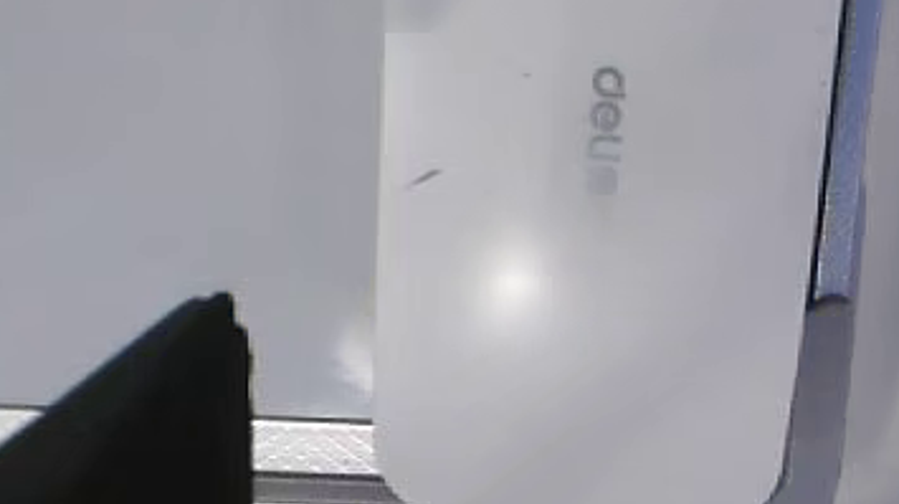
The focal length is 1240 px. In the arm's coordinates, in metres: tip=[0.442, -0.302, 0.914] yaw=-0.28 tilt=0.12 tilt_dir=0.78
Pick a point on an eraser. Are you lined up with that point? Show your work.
Eraser: at (614, 54)
Where the gripper would land: (577, 169)
Offset right in the image ≈ 0.006 m
Offset up in the image ≈ 0.016 m
Image right, in the arm's axes = (cos(yaw), sin(yaw)) = (cos(-0.28), sin(-0.28)) = (0.961, -0.276)
Image up, in the arm's axes = (-sin(yaw), cos(yaw)) = (0.276, 0.961)
Move = offset right × image right + offset up × image up = 0.006 × (0.961, -0.276) + 0.016 × (0.276, 0.961) = (0.010, 0.014) m
Goal = tip + move = (0.442, -0.302) + (0.010, 0.014) = (0.452, -0.288) m
Length of the move = √(0.010² + 0.014²) = 0.017 m
Lined up (within 0.02 m)? 0.017 < 0.02, so yes
